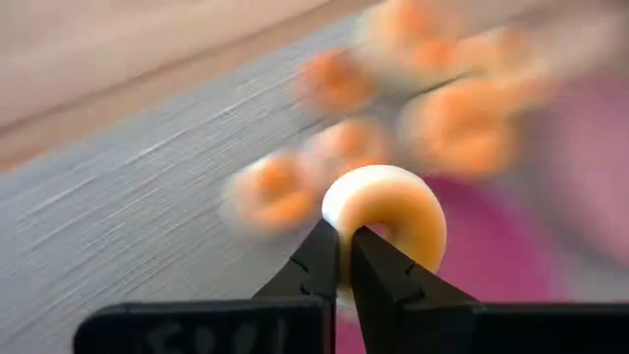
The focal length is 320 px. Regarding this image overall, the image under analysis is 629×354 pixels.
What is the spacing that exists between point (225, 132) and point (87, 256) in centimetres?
10.9

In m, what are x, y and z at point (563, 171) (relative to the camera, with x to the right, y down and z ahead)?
(0.252, -0.008, 0.322)

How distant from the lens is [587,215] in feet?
1.037

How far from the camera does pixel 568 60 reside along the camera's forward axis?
386mm

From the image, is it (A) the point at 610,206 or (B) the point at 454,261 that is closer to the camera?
(B) the point at 454,261

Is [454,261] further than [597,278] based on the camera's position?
No

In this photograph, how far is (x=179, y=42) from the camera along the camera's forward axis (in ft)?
0.736

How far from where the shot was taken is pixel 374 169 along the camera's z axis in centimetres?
11.0

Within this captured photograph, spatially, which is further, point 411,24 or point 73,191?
point 411,24

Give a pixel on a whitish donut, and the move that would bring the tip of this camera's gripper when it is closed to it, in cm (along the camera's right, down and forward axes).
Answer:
[393,206], offset (1.5, -1.0, -0.4)

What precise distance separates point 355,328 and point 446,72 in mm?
219

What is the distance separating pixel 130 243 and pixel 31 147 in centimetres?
7.8

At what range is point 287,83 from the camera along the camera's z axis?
245 mm

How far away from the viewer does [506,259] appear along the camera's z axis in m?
0.264

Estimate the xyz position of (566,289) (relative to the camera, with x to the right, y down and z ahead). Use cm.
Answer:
(23.0, 10.1, 29.0)

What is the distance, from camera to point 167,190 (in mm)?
199

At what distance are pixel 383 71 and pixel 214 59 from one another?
0.418 ft

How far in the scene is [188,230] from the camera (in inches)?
7.75
